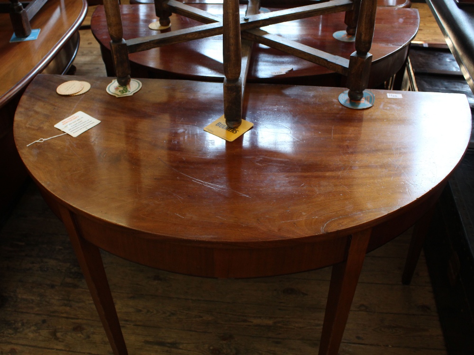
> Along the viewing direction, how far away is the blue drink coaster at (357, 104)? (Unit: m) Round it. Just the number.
1.88
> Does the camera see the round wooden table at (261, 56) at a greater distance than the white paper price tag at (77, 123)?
yes
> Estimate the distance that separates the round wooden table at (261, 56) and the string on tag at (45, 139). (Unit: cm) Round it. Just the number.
80
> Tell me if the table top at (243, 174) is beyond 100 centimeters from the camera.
yes
